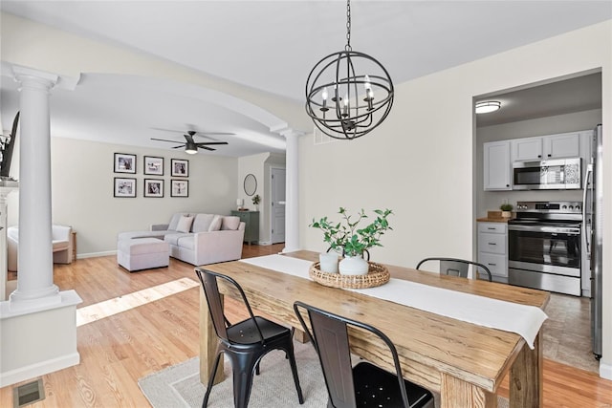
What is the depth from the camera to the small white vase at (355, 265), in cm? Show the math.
Edges: (338, 265), (369, 265)
Actual size parallel to the image plane ≈ 16.4 cm
Size in pixels = 369 − 338 = 31 px
Focal length ≈ 310 px
Depth = focal length × actual size / size in pixels = 310 × 16.4 / 31 = 164.0 cm
